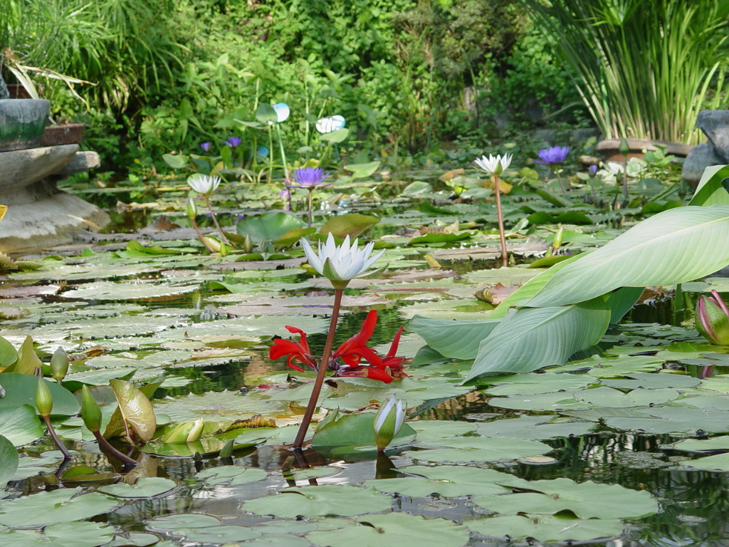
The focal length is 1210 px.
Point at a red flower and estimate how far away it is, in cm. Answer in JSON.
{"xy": [346, 355], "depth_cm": 182.4}
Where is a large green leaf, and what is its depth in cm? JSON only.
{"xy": [541, 337], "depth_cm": 190.4}
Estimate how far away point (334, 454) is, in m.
1.56
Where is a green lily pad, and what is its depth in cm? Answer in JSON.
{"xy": [572, 500], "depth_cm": 137.0}
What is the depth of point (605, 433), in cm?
158.7
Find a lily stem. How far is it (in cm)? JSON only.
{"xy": [320, 370], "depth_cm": 155.7}
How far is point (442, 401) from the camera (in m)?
1.77
